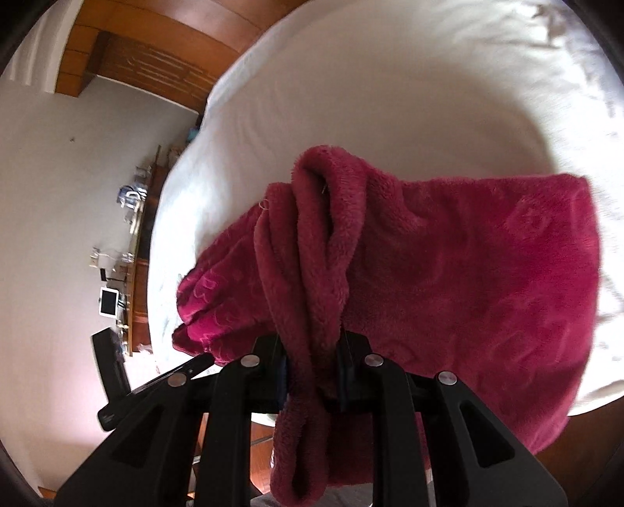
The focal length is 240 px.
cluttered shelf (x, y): x=117, y=273
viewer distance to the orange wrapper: orange wrapper not visible
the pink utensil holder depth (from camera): not visible
